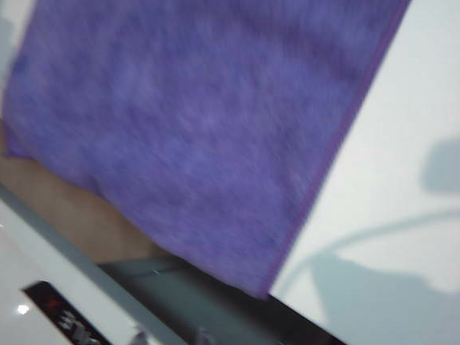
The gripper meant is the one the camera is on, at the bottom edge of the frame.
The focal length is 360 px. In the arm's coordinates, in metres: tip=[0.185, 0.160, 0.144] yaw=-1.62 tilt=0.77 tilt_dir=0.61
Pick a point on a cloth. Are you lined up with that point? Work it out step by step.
Cloth: at (196, 120)
Spot straight below the gripper: (306, 267)
Gap right in the image ≈ -0.072 m
Gap up in the image ≈ 0.087 m
Image right, in the arm's axes = (cos(yaw), sin(yaw)) = (cos(-1.62), sin(-1.62)) = (-0.049, -0.999)
Image up, in the arm's axes = (-sin(yaw), cos(yaw)) = (0.999, -0.049)
Move = gap right * image right + gap up * image up = -0.072 * (-0.049, -0.999) + 0.087 * (0.999, -0.049) = (0.090, 0.068) m
New position = tip + move = (0.185, 0.160) + (0.090, 0.068) = (0.275, 0.228) m
Length of the move = sqrt(0.090^2 + 0.068^2) = 0.113 m
Lined up (within 0.02 m)? 0.113 >= 0.02, so no
